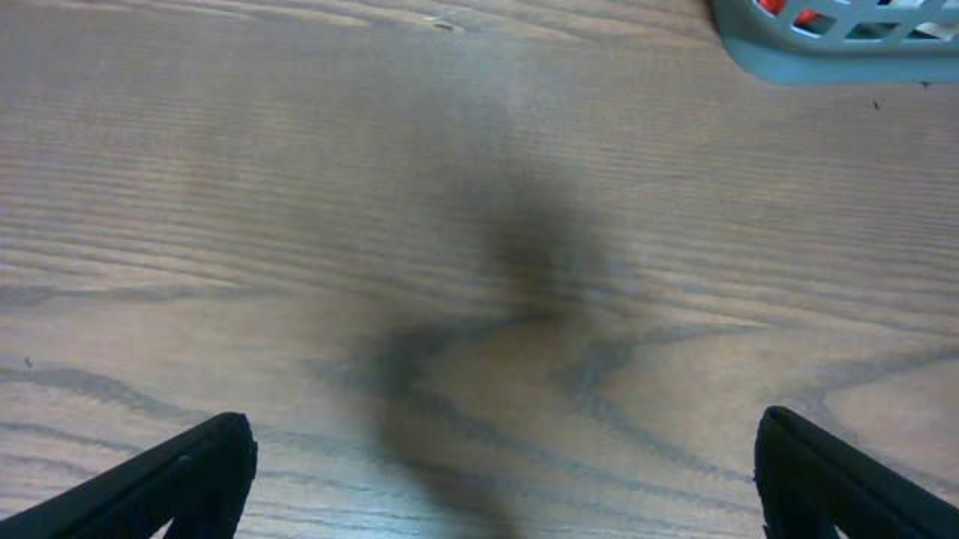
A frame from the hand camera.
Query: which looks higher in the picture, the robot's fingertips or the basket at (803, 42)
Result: the basket at (803, 42)
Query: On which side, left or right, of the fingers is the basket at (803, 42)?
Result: right
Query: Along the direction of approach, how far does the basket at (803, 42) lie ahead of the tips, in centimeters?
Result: 23.0
